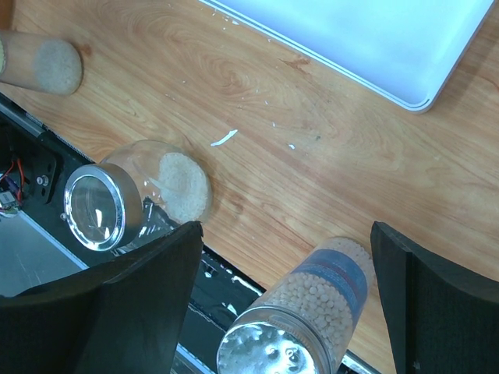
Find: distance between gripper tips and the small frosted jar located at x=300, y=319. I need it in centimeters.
Roughly 4.8 centimeters.
